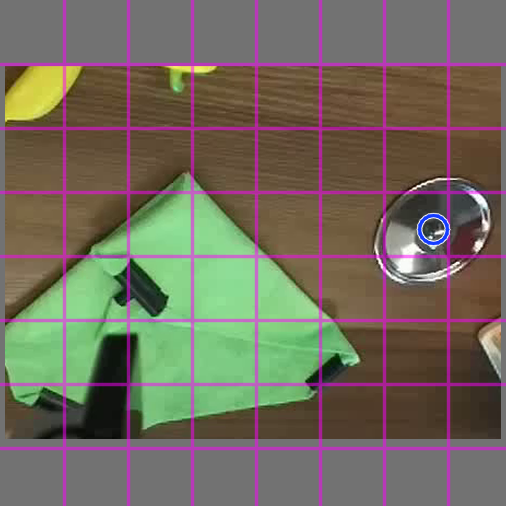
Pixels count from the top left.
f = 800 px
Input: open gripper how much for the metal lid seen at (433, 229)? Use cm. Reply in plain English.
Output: 9.5 centimeters or so.
